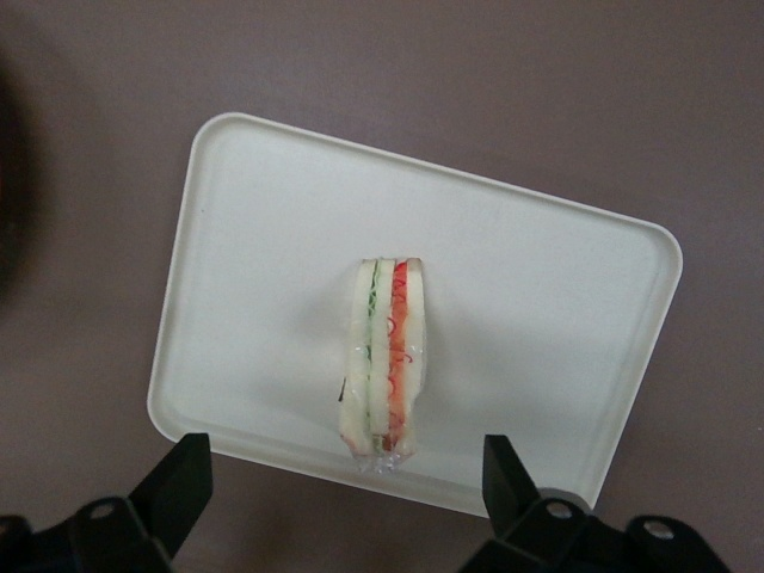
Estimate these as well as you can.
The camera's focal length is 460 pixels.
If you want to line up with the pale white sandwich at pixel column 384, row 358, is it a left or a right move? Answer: To center on the pale white sandwich at pixel column 384, row 358, the arm must translate right.
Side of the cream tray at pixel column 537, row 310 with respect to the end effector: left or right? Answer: Compared with the jaws, the cream tray at pixel column 537, row 310 is off to the right.
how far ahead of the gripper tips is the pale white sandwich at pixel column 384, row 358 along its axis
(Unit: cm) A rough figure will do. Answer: Along where the gripper points, the separation between its tips and the pale white sandwich at pixel column 384, row 358 is 15cm.
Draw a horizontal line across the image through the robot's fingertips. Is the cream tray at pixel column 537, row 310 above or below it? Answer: The cream tray at pixel column 537, row 310 appears above the robot's fingertips in the image.
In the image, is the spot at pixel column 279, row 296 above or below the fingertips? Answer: The spot at pixel column 279, row 296 appears above the fingertips in the image.
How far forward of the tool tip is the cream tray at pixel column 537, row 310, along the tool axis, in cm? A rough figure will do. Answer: The approach-axis offset between the TCP and the cream tray at pixel column 537, row 310 is 20cm.
